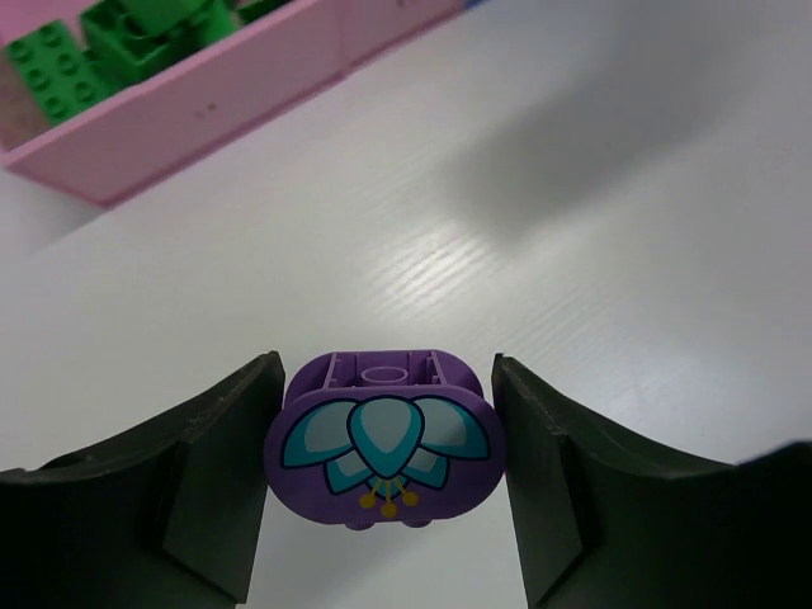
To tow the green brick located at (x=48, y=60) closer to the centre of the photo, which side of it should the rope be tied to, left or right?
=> right
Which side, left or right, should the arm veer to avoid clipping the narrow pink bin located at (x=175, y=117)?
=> right
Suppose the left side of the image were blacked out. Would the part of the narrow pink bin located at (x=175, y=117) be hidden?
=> yes
